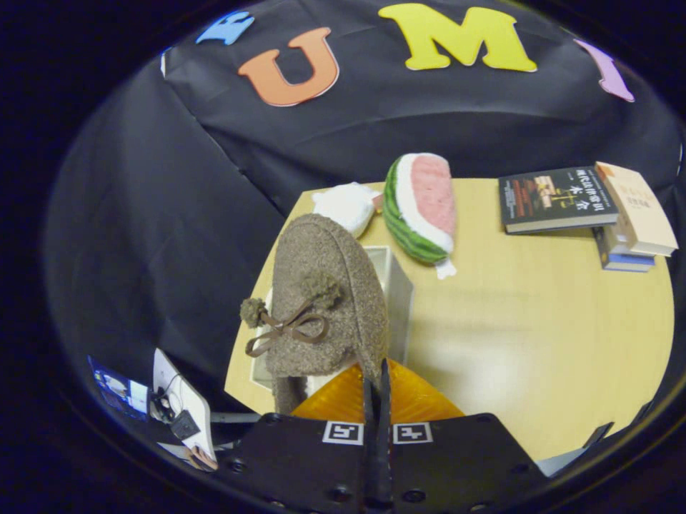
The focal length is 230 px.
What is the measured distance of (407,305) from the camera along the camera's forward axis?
1.254ft

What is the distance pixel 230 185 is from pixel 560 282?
1144 mm

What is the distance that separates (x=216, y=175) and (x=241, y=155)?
14.2cm

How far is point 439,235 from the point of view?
0.37 metres

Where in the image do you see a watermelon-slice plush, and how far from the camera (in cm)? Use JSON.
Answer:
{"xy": [421, 206], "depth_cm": 38.4}

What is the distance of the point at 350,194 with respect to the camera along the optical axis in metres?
0.52

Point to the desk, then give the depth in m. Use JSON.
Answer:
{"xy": [537, 335], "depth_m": 0.258}

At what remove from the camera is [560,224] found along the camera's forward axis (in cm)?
28.5

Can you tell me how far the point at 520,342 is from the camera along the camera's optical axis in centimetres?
27.0

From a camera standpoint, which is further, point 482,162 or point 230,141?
point 230,141

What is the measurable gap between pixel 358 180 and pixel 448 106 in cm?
43.5

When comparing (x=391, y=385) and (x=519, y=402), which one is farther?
(x=519, y=402)

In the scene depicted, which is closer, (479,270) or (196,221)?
(479,270)

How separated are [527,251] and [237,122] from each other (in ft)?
3.36

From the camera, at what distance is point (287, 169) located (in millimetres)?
826

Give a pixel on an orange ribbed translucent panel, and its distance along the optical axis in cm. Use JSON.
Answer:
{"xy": [416, 400], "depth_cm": 8.3}

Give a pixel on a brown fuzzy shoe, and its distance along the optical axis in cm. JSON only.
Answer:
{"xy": [326, 300], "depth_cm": 14.0}

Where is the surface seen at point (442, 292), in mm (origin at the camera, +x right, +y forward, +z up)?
(185, 398, -77)

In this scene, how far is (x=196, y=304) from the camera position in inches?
32.39

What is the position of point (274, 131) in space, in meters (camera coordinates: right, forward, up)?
(-0.272, 0.680, 0.506)

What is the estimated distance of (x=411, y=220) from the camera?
15.21 inches
